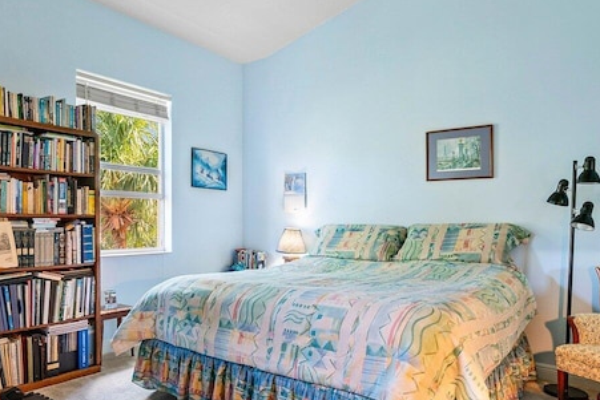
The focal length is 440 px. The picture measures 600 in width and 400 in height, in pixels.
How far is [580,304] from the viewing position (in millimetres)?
3097

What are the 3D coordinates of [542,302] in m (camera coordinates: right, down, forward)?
(1.69, 0.72, 3.21)

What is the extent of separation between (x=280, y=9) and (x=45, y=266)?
2.85 metres

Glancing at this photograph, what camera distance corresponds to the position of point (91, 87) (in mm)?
3521

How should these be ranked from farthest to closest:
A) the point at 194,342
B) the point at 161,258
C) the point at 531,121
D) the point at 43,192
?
the point at 161,258 > the point at 531,121 > the point at 43,192 > the point at 194,342

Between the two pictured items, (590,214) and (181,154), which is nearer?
(590,214)

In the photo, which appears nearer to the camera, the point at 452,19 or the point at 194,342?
the point at 194,342

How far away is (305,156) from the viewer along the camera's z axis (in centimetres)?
446

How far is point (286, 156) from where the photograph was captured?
4.58m

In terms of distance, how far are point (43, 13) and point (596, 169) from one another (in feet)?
13.1

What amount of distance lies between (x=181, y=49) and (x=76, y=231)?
2.14 meters

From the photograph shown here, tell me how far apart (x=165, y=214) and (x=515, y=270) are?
2.91m

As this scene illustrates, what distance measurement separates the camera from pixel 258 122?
4808mm

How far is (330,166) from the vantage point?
4.29 meters

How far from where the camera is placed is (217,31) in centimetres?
417

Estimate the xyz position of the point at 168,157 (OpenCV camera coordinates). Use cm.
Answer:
(-123, -39, 409)

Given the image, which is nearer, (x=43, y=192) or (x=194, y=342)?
(x=194, y=342)

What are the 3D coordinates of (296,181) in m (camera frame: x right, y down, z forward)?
(-0.05, -0.18, 4.48)

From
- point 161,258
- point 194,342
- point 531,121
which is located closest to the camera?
point 194,342

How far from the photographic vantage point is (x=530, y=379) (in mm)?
2985

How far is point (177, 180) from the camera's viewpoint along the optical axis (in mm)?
4135

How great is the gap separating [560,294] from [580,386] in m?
0.59

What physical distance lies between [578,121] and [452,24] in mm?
1207
